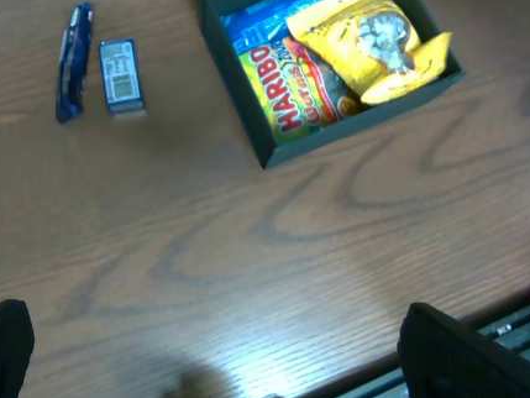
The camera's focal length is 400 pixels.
Is less or more of the dark blue snack bar at [75, 45] found on the photo's right half than on its left half? Answer in JSON.
Answer:
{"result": "less"}
If someone said the camera shows the dark blue snack bar at [75, 45] on the gripper's left, would you agree or disagree? Answer in JSON.
Answer:
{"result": "agree"}
When laying out callouts, which side of the blue packet at [253, 25], right or left, is farther from the gripper? Answer in JSON.
Answer:
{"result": "right"}
